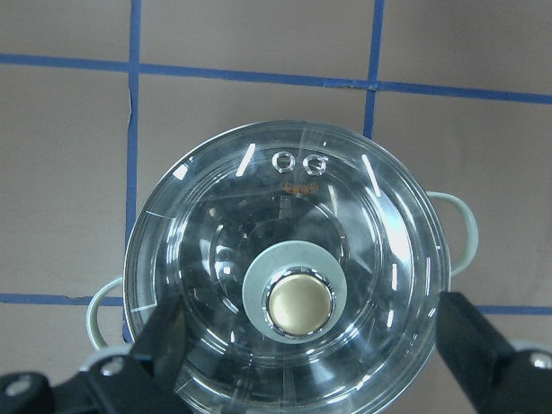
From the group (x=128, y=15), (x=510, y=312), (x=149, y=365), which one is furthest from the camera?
(x=510, y=312)

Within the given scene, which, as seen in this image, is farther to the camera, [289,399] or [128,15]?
[128,15]

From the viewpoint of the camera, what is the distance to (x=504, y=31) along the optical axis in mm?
453

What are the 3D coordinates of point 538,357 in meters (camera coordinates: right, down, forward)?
(0.065, 0.038, 0.103)

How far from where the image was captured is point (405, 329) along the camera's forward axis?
0.933 ft

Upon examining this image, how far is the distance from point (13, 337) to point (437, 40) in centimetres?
54.6

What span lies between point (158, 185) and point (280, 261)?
0.094 m

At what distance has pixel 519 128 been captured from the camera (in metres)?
0.472

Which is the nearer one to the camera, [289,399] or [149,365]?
[149,365]

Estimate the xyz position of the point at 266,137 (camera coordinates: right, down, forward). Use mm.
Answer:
(-6, -45, 268)

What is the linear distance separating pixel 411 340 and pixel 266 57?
0.311 m

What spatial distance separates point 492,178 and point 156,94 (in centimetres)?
38.1

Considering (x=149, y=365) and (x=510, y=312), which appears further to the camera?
(x=510, y=312)

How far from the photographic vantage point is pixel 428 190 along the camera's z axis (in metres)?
0.466

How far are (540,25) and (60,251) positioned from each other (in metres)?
0.563

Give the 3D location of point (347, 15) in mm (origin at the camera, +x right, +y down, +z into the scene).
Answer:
(76, -204, 442)

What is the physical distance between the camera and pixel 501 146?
0.473m

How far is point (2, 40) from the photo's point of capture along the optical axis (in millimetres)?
415

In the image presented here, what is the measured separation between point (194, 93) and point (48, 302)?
0.262 meters

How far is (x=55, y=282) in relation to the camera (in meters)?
0.425

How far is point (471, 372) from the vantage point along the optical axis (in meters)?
0.118

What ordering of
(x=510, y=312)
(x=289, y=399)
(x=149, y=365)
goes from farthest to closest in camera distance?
(x=510, y=312), (x=289, y=399), (x=149, y=365)

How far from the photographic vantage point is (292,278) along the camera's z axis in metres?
0.221
